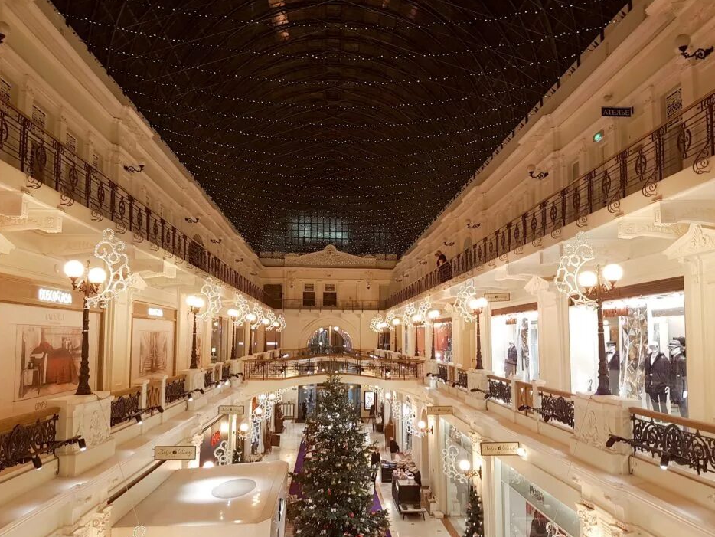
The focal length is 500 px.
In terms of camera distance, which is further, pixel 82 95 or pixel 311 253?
pixel 311 253

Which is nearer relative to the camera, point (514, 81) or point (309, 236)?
point (514, 81)

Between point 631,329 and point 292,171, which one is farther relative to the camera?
point 292,171

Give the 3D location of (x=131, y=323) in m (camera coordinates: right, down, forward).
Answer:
(-6.34, 1.55, 13.90)

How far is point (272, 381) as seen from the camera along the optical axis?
72.0 ft

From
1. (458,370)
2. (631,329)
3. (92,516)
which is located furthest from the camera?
(458,370)

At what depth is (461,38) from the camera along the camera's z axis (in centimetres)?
1680

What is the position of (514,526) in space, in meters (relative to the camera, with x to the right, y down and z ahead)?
(3.36, 5.55, 10.77)

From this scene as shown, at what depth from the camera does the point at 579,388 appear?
1198 cm

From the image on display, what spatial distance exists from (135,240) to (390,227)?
3451cm

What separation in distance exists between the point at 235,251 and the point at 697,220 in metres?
30.9

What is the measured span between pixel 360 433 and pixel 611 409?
7.67 metres

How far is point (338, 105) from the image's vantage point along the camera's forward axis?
25.3 m

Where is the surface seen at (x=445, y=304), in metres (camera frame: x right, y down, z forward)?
(4.05, 1.67, 23.28)

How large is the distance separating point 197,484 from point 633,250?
31.3ft

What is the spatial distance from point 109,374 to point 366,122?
19.4 metres

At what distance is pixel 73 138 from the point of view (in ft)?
38.2

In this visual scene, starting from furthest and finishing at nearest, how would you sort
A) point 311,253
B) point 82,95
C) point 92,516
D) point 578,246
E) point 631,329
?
point 311,253, point 82,95, point 631,329, point 578,246, point 92,516

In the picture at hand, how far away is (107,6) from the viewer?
12.8 metres

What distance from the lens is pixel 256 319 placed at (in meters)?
22.9

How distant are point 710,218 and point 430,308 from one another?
1637 cm

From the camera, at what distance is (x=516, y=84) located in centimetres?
1601

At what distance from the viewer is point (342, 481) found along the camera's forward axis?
1207cm
